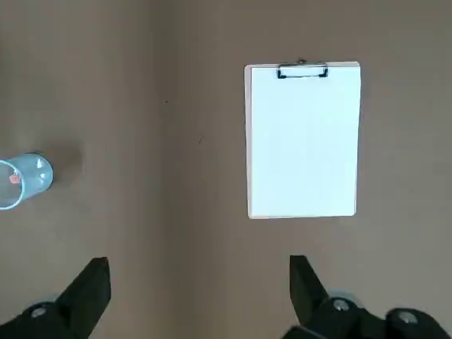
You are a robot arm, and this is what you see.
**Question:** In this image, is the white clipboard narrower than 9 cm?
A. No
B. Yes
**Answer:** A. No

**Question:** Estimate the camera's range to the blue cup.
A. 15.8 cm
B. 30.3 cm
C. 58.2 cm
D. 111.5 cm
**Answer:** C. 58.2 cm

